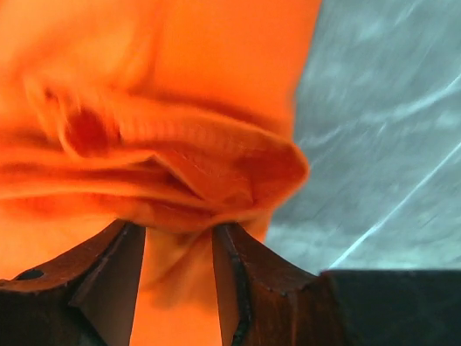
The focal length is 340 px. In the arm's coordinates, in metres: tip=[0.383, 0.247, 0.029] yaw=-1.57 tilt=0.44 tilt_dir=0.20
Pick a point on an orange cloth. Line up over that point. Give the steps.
Orange cloth: pixel (82, 94)
Where the gripper would land: (177, 212)
Error right in the image ≈ -0.036 m
Error up in the image ≈ 0.050 m
Image right, in the arm's axes = (cos(yaw), sin(yaw)) = (cos(-1.57), sin(-1.57)) = (0.001, -1.000)
Image up, in the arm's axes = (-sin(yaw), cos(yaw)) = (1.000, 0.001)
Move = error right × image right + error up × image up = -0.036 × (0.001, -1.000) + 0.050 × (1.000, 0.001) = (0.050, 0.036) m
Goal = tip + move = (0.383, 0.247) + (0.050, 0.036) = (0.433, 0.283) m
Distance to move = √(0.050² + 0.036²) = 0.062 m
Lined up before the move (within 0.02 m)? 0.062 ≥ 0.02, so no
